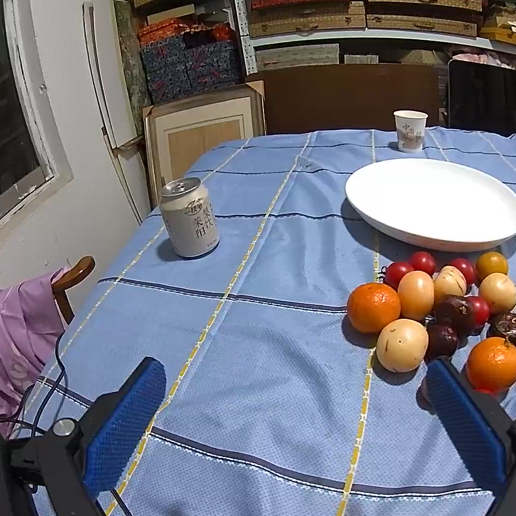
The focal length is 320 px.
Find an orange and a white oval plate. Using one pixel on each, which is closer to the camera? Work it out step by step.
Orange: pixel (372, 308), depth ~ 25.3 cm
White oval plate: pixel (441, 205), depth ~ 42.1 cm
Compare the depths: 25.3 < 42.1
Closer to the camera: orange
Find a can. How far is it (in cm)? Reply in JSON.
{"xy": [186, 207], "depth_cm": 35.3}
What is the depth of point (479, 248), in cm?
30.7
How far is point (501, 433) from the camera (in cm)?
6.3
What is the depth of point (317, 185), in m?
0.52
